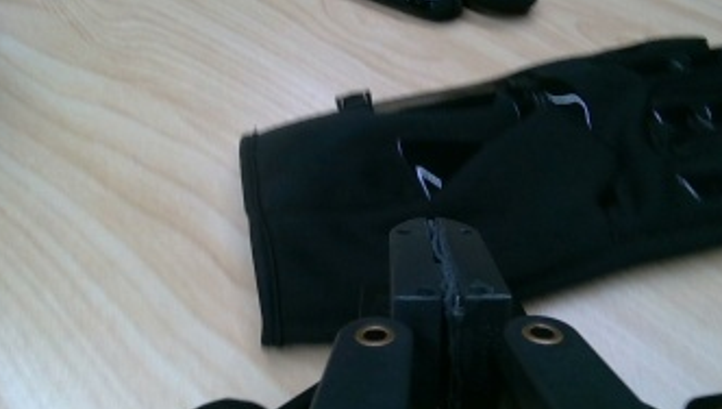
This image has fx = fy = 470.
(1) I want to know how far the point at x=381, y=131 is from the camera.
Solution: Depth: 16.1 centimeters.
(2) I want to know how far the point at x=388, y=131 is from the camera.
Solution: Depth: 16.1 centimeters.
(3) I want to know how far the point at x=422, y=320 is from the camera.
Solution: Depth: 7.1 centimeters.
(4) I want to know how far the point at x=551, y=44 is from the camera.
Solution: Depth: 21.0 centimeters.
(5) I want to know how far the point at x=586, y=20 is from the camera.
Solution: Depth: 21.8 centimeters.
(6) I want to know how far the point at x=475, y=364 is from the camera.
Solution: Depth: 6.9 centimeters.
